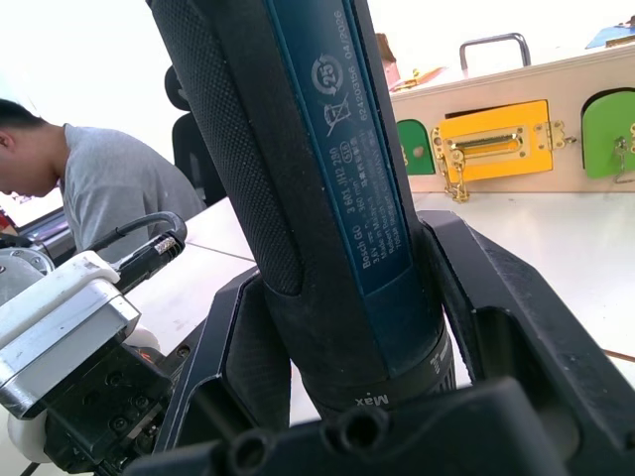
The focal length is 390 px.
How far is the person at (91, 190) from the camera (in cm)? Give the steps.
True span ≈ 28.9 cm
Edge pixels: (76, 248), (109, 129)
Apparent span = sqrt((109 - 76)^2 + (248 - 129)^2) = 123 px
Depth = focal length * true span / apparent span = 390 * 28.9 / 123 = 91.6 cm
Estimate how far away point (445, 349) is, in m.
0.08
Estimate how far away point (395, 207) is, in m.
0.07
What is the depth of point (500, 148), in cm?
38.1
